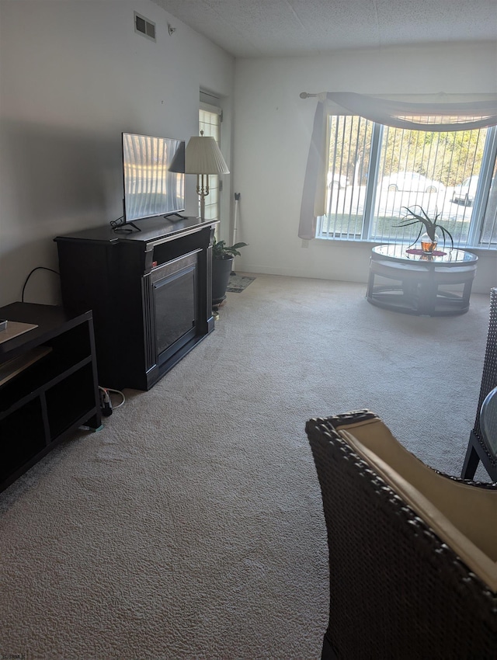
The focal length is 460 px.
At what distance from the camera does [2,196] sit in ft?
7.14

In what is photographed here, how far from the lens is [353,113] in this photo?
486 cm

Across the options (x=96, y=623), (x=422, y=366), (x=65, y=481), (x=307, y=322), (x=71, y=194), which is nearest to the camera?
(x=96, y=623)

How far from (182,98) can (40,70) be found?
1787 mm

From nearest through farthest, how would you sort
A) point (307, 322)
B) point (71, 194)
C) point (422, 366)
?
point (71, 194) → point (422, 366) → point (307, 322)

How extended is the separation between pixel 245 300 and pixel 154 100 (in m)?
1.93

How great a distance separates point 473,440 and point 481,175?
3890mm

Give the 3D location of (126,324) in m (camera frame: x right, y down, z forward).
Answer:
(-0.69, -0.03, 2.62)

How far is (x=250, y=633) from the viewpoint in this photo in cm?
134

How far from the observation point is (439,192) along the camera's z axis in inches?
195

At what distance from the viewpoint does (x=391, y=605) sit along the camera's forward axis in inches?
32.1

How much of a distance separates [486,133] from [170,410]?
434 cm

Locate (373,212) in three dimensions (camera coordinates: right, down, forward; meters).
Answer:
(1.41, -1.34, 5.20)

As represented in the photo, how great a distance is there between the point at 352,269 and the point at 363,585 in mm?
4723

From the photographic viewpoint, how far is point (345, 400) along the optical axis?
2.67 metres

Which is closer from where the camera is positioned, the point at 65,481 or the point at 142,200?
the point at 65,481

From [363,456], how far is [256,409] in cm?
174

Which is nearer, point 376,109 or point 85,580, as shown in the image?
point 85,580

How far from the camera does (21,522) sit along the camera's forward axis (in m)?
1.72

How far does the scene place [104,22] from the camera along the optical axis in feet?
9.07

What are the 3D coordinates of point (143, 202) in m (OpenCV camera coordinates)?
(-0.66, -0.80, 2.86)

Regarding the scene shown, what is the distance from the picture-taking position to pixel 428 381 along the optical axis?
2.95m

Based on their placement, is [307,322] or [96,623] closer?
[96,623]
